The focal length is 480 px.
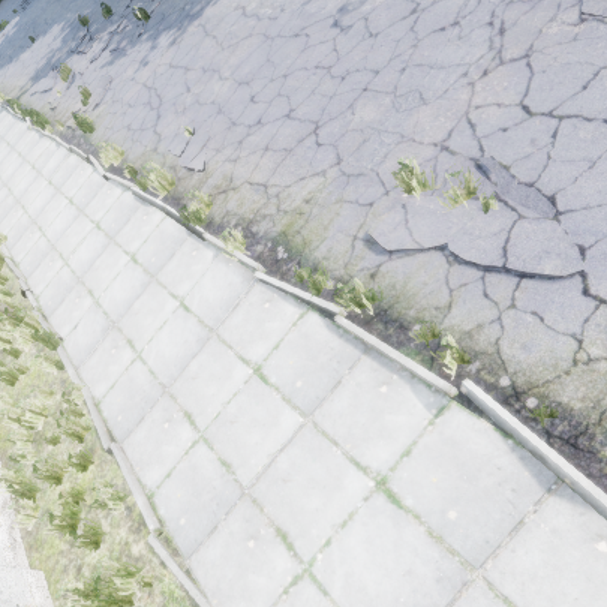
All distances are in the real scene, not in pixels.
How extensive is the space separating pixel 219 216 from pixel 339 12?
4.23 m

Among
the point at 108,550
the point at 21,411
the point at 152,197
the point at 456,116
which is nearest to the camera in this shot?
the point at 108,550

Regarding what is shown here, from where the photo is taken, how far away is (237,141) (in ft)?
27.8

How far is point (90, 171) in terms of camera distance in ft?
36.7

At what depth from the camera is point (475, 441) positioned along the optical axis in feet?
13.6

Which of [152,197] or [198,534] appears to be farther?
[152,197]

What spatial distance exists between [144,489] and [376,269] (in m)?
3.79

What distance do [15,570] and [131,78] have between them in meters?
12.0

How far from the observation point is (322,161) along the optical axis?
7.03 m

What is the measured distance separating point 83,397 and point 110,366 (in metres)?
0.62

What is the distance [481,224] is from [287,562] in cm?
383

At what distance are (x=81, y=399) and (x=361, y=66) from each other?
21.6 ft

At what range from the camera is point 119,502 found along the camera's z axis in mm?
5441

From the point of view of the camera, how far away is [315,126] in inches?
297

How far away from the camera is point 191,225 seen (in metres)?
7.60

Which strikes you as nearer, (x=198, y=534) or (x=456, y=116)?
(x=198, y=534)

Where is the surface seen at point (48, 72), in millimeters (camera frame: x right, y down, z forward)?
(-9642, -8636, 17767)

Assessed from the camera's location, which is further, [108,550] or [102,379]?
[102,379]

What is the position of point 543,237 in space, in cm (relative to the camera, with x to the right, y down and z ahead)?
(214, -57, 482)

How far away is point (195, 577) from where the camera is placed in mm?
4566

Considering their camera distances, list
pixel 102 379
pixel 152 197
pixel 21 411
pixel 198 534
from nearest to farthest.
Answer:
pixel 198 534 < pixel 102 379 < pixel 21 411 < pixel 152 197

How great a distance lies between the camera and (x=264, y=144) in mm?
7992

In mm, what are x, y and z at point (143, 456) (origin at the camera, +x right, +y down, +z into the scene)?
(-2057, 1960, 5754)
